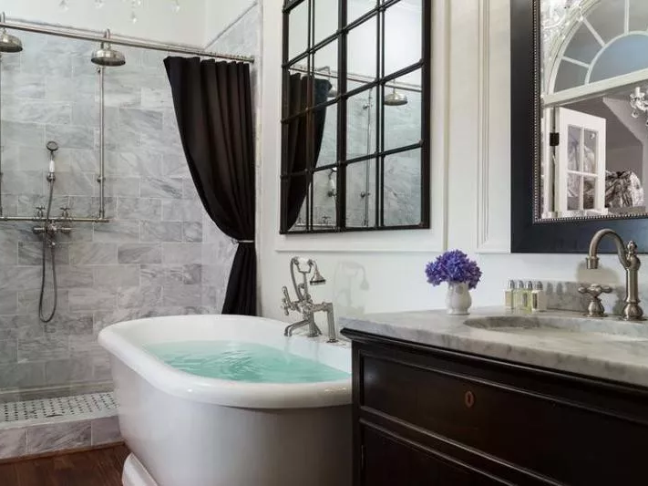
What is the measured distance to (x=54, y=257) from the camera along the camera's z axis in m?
4.15

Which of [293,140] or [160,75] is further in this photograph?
[160,75]

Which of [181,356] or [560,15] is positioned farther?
[181,356]

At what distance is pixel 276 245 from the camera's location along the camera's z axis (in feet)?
11.8

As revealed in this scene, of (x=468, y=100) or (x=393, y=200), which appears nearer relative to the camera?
(x=468, y=100)

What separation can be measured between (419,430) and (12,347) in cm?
350

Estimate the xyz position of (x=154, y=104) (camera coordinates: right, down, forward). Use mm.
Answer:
(-1245, -1017, 4496)

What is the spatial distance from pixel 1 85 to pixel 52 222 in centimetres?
95

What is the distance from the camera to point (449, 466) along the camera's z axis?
1.30 metres

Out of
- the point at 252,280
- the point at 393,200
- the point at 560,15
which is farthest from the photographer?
the point at 252,280

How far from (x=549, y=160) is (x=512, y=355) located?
0.89 metres

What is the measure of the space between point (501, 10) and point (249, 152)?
2.01 m

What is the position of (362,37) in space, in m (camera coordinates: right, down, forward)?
(0.18, -0.95, 2.87)

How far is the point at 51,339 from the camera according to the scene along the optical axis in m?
4.15

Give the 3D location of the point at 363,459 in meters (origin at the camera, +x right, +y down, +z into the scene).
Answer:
(0.10, 0.56, 1.59)

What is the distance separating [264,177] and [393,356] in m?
2.43

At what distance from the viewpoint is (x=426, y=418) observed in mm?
1376

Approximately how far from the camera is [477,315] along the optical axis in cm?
170

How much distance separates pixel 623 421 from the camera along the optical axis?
987 millimetres

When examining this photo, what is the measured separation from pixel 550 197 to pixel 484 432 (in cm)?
89

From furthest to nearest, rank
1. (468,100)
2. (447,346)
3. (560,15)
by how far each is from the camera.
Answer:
(468,100) > (560,15) > (447,346)

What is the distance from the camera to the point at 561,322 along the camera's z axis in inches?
64.2

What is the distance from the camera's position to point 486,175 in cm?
212
